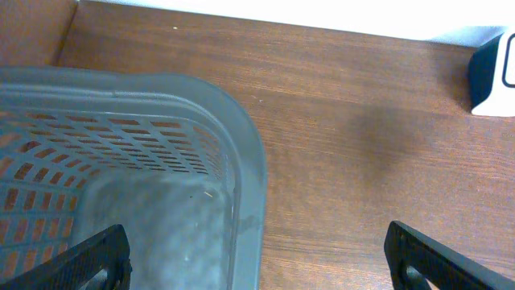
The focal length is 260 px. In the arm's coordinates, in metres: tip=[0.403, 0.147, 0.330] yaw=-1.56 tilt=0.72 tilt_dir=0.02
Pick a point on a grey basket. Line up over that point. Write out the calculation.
Grey basket: pixel (131, 149)
Where the gripper would land: (257, 230)
Gap right in the image ≈ -0.149 m
Gap up in the image ≈ 0.083 m
Image right, in the arm's axes = (cos(yaw), sin(yaw)) = (cos(-1.56), sin(-1.56)) = (0.011, -1.000)
Image up, in the arm's axes = (-sin(yaw), cos(yaw)) = (1.000, 0.011)
Move = gap right × image right + gap up × image up = -0.149 × (0.011, -1.000) + 0.083 × (1.000, 0.011) = (0.081, 0.150) m
New position = tip + move = (0.403, 0.147) + (0.081, 0.150) = (0.484, 0.297) m
Distance to move = √(0.081² + 0.150²) = 0.170 m
Already lined up (within 0.02 m)? 0.170 ≥ 0.02, so no
